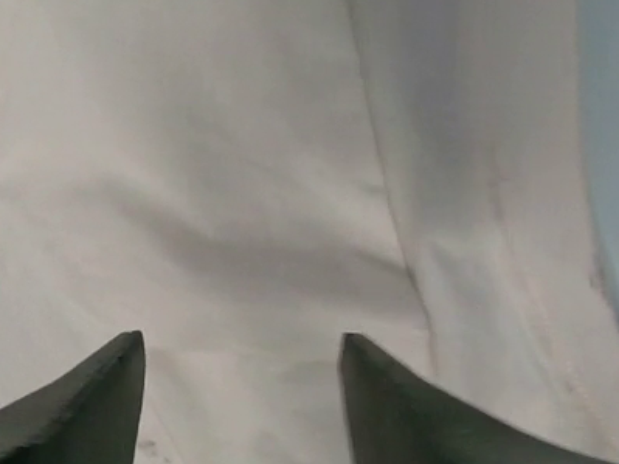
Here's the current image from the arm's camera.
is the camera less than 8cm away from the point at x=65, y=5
nope
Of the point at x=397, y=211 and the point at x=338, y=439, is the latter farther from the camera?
yep
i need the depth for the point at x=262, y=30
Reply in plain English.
The distance between the lens and the point at x=262, y=30 is 17.4cm.
